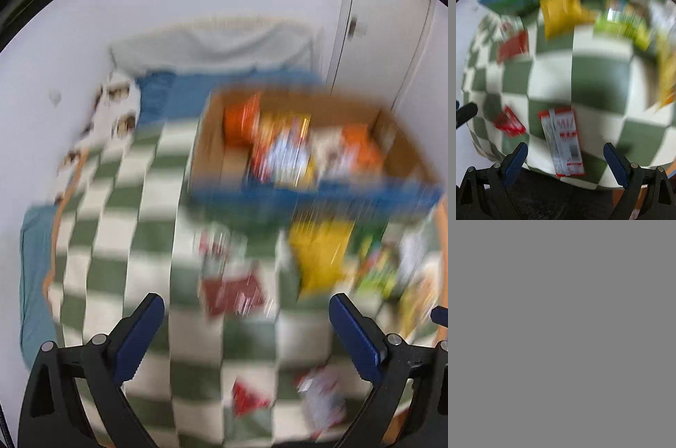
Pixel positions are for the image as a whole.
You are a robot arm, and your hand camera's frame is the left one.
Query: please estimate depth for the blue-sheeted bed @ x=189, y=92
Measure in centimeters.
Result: 112.4 centimeters
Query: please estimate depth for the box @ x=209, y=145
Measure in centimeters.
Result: 31.1 centimeters
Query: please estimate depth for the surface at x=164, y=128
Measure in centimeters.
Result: 44.2 centimeters
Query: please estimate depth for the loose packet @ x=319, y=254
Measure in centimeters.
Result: 24.7 centimeters
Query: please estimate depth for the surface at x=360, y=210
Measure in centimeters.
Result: 21.2 centimeters
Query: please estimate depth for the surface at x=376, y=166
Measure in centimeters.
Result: 30.2 centimeters
